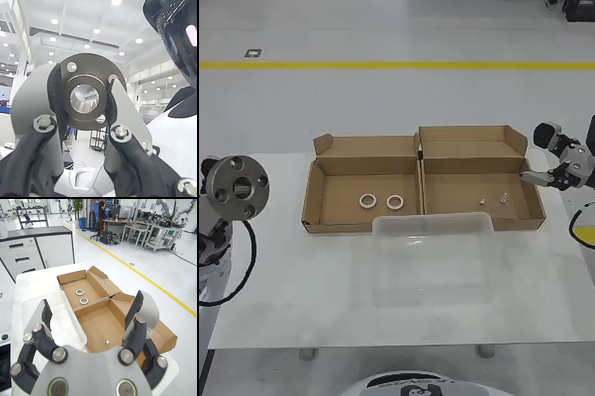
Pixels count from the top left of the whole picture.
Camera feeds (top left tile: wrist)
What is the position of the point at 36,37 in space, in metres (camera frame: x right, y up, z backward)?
(-2.960, 2.926, -8.986)

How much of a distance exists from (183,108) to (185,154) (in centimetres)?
10.8

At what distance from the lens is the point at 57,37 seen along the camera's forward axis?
9.177 metres

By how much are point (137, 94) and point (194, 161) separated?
1021.3 cm

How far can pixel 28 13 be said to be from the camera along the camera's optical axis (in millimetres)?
7834

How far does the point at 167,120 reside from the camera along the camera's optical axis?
356 mm

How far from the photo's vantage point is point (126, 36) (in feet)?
28.485

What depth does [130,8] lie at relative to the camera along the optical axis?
7020 mm

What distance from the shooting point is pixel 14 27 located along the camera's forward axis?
7.429 metres

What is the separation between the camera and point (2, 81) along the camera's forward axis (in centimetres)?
857.9

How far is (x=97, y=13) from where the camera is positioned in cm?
751.0

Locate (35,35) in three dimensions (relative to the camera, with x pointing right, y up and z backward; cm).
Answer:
(-299.6, 300.1, -896.3)
